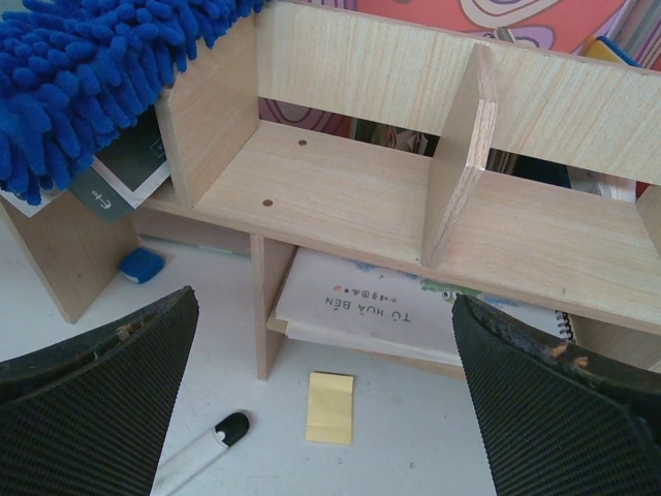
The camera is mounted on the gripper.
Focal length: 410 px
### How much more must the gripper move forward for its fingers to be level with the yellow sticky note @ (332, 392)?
3.8 in

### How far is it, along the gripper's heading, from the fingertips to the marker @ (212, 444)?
1.2 in

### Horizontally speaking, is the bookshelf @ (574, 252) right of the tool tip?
Yes

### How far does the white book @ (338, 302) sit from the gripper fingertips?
10.1 in

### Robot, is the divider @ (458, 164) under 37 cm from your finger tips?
Yes

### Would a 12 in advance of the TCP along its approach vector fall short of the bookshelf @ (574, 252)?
No

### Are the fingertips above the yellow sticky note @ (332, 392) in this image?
Yes

